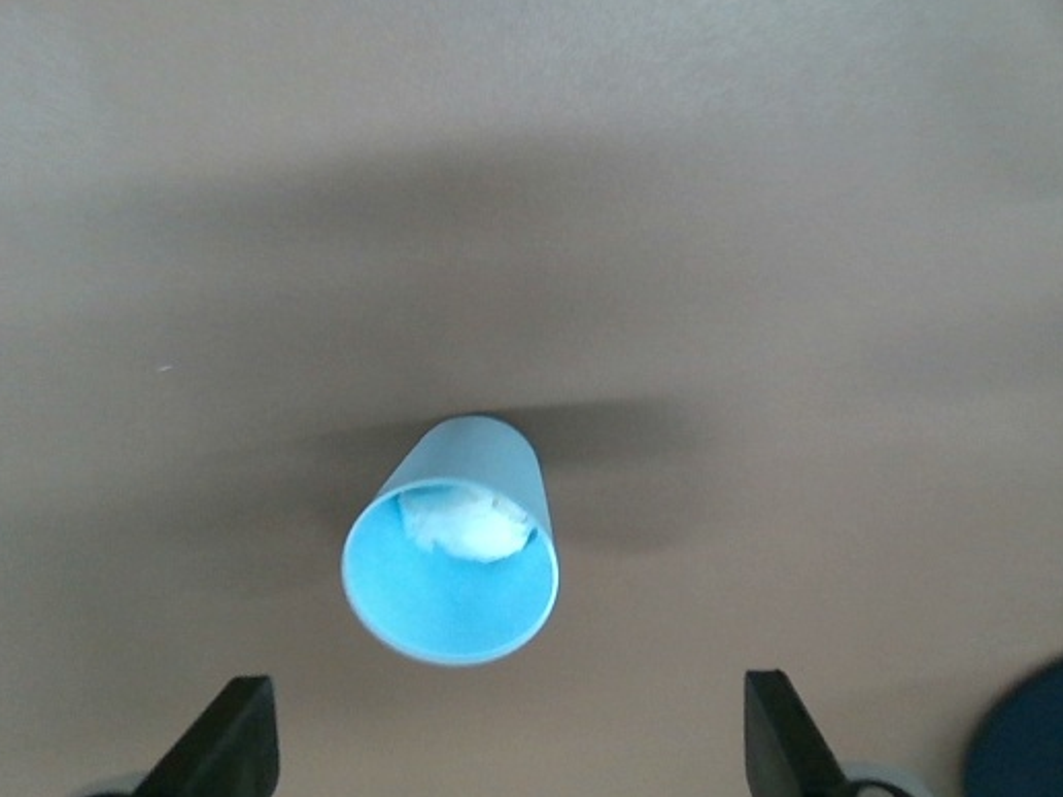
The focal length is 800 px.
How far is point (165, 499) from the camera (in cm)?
37.5
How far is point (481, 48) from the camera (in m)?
0.301
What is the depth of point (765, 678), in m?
0.141
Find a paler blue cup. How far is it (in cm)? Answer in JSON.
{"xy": [443, 606], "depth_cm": 33.3}
